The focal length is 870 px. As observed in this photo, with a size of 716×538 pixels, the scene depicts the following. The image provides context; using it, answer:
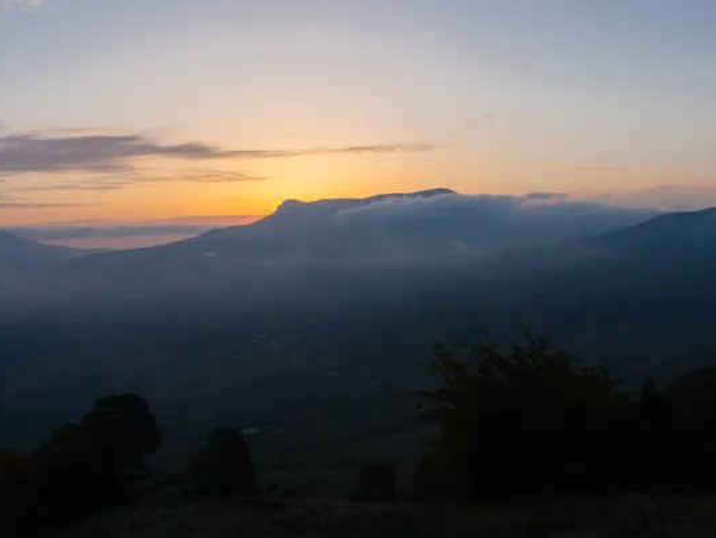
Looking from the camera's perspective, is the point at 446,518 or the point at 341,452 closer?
the point at 446,518

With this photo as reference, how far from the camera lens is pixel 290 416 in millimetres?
75674

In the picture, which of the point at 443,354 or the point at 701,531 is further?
the point at 443,354

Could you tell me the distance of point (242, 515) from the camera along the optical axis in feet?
57.8

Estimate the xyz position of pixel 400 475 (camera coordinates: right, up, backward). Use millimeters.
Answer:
(1904, -9131, -38483)

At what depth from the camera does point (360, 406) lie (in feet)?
256

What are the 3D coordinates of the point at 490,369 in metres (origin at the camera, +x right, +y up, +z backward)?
(2.60, -1.96, -16.98)

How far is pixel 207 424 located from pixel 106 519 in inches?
2220

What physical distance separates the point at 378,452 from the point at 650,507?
130ft

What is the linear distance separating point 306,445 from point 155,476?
37014 millimetres

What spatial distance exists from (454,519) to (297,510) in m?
4.08

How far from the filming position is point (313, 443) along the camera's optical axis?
6146cm

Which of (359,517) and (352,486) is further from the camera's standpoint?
(352,486)

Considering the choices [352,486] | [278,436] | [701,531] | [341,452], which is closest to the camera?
[701,531]

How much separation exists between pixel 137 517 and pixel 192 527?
1.83 m

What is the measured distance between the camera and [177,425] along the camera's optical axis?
241 ft

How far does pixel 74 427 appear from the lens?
24098 millimetres

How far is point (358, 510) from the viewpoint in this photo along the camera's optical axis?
17.1 meters

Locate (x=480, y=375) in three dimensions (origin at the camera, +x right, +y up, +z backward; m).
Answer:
(2.45, -2.14, -17.40)

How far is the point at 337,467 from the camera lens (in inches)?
1856

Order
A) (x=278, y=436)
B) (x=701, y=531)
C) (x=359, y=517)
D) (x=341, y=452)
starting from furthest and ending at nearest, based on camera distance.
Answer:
1. (x=278, y=436)
2. (x=341, y=452)
3. (x=359, y=517)
4. (x=701, y=531)

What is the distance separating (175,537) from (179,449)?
155ft

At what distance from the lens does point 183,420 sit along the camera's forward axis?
75817mm
